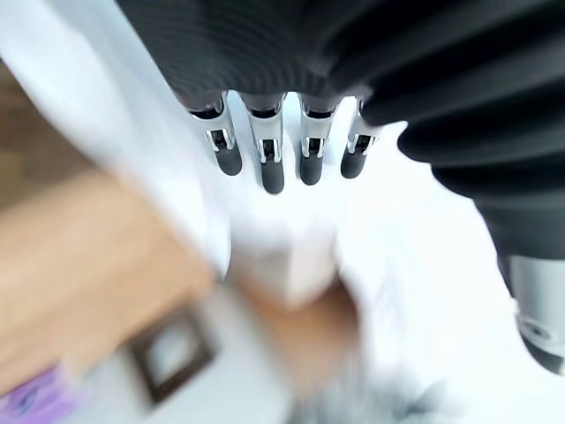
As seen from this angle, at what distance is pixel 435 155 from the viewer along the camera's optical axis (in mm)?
65

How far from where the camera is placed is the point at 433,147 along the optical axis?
64 millimetres

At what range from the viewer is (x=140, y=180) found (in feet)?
0.572

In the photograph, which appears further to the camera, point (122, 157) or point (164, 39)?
point (122, 157)

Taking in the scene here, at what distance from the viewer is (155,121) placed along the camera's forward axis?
0.161 m

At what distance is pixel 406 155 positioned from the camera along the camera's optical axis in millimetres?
72

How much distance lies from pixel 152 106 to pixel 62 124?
47mm

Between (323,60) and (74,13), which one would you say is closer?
(323,60)

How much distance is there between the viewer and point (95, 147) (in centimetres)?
15.9

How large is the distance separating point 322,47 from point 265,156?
8.5 centimetres

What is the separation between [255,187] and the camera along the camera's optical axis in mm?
190

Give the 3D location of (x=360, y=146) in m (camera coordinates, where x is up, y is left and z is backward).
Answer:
(0.044, -0.039, -0.149)

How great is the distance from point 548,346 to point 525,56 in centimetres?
9.4

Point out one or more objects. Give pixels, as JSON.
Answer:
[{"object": "white fabric", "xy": [415, 265]}]

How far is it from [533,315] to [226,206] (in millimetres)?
174

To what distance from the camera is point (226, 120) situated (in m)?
0.122

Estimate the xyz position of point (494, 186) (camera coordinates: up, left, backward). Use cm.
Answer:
(0.9, -4.6, -6.1)

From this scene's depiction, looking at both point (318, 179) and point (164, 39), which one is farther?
point (318, 179)
